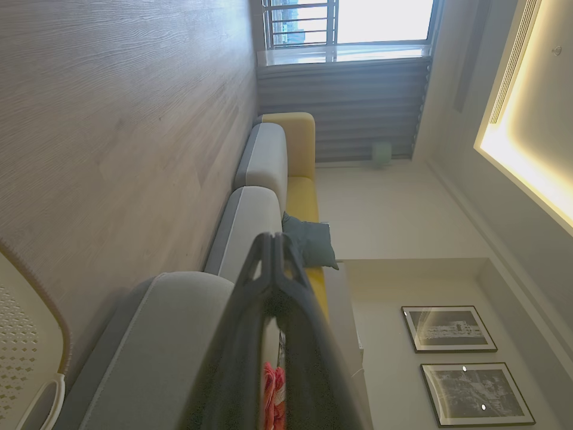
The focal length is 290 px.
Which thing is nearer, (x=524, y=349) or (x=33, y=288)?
(x=33, y=288)

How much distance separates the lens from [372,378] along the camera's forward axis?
2.001 metres

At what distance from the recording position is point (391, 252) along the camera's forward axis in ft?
8.410

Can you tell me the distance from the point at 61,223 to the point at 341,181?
318.5 centimetres

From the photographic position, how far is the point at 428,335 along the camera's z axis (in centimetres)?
221.9

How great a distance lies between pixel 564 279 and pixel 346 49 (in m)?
2.969

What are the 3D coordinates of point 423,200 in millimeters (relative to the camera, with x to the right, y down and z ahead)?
(1445, -149, 3110)

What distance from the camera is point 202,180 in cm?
142.3

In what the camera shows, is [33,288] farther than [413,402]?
No

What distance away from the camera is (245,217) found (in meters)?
1.584

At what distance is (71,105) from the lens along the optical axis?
1.953 feet

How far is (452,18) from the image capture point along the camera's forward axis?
2858 mm

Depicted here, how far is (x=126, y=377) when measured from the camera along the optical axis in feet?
1.755

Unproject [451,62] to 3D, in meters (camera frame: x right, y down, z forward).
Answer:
(1.773, -1.643, 3.080)

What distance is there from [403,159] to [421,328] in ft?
7.472

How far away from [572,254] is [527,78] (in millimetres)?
1700

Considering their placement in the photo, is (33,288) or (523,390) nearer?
(33,288)

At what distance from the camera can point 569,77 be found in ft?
7.285

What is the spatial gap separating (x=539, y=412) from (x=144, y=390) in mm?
2385

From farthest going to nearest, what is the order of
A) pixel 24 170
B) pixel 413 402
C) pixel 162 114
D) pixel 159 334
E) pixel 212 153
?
pixel 413 402, pixel 212 153, pixel 162 114, pixel 159 334, pixel 24 170

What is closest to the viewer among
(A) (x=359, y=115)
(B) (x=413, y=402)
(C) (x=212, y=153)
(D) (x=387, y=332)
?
(C) (x=212, y=153)

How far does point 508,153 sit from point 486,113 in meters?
0.440

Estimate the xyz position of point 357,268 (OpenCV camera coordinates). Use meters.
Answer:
(0.618, 0.469, 2.581)
